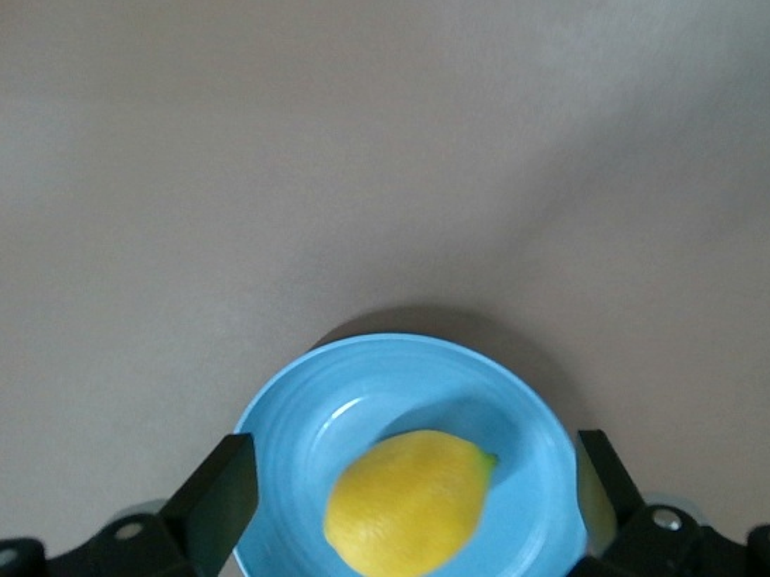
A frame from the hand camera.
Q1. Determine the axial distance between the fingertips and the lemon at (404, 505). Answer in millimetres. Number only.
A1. 81

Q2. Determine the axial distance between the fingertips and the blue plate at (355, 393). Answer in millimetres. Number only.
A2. 129

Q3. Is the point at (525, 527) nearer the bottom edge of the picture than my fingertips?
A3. yes

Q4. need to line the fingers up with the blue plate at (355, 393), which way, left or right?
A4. left

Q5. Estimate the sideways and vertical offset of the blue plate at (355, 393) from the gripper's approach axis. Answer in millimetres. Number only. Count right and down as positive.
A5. [-42, 38]

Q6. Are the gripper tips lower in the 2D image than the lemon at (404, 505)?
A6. no

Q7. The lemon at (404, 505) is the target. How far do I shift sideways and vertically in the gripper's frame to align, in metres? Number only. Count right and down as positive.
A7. [-0.011, 0.073]

